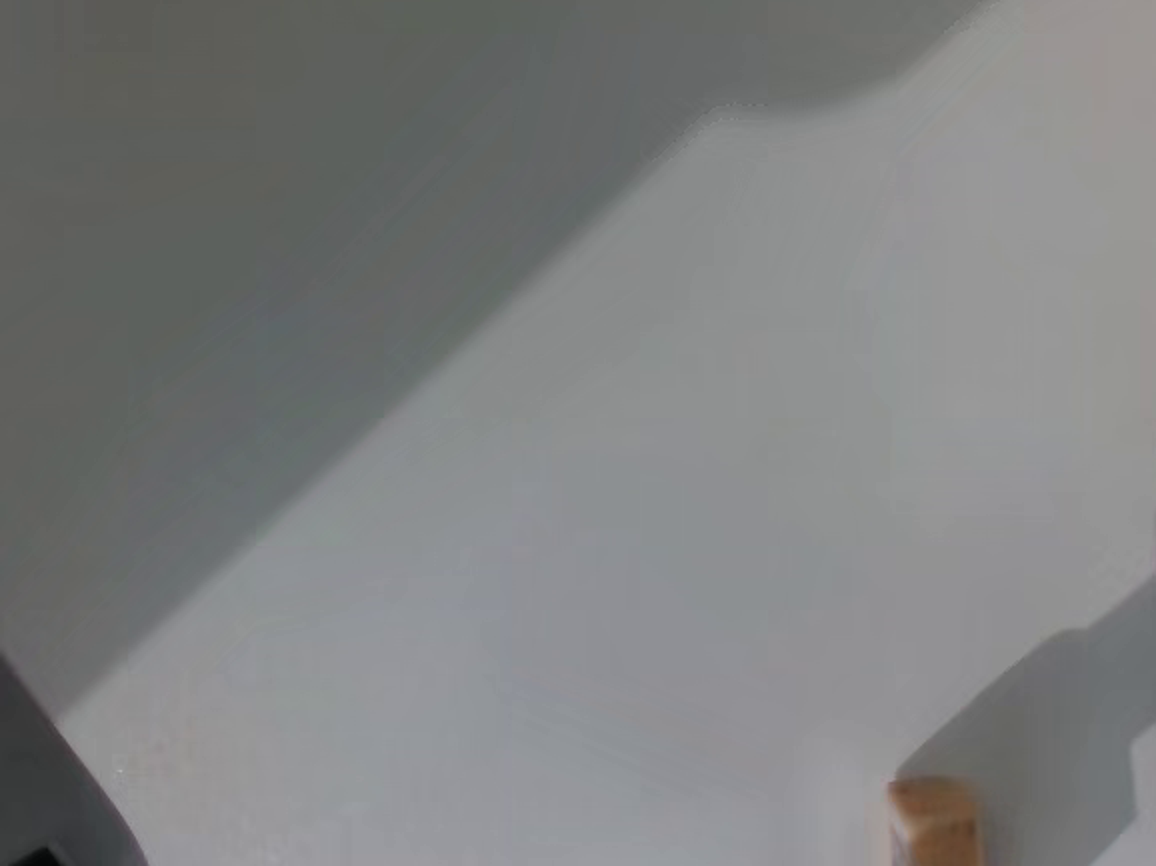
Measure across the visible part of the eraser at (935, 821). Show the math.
Physical size ≈ 1.5 cm
Edges: (887, 821), (979, 821)
Size in pixels = 979 - 887 = 92 px
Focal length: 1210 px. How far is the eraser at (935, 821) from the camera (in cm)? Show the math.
Distance from the camera = focal length · physical size / size in pixels = 1210 · 1.5 / 92 = 19.7 cm
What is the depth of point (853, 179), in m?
0.213
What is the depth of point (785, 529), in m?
0.212
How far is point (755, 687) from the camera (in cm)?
21.1
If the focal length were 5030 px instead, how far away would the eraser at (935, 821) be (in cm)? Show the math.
Distance from the camera = focal length · physical size / size in pixels = 5030 · 1.5 / 92 = 82.0 cm
